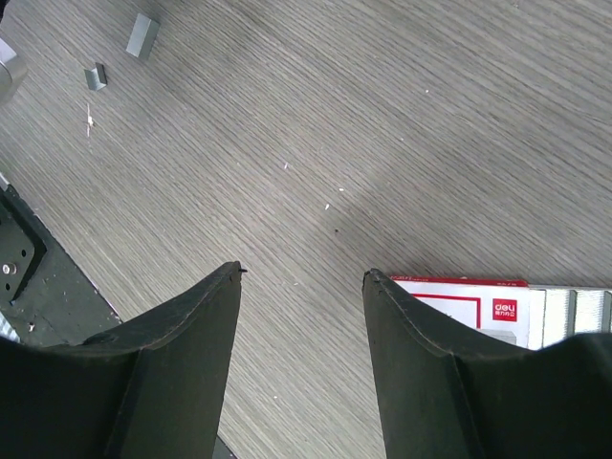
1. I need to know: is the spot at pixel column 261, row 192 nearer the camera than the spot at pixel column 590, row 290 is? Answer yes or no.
No
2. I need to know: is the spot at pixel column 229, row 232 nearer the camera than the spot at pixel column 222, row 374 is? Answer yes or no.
No
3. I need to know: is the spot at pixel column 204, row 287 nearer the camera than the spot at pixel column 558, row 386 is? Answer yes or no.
No
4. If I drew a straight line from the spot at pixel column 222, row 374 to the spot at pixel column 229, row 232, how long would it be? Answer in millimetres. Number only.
129
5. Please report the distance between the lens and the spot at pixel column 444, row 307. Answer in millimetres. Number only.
179
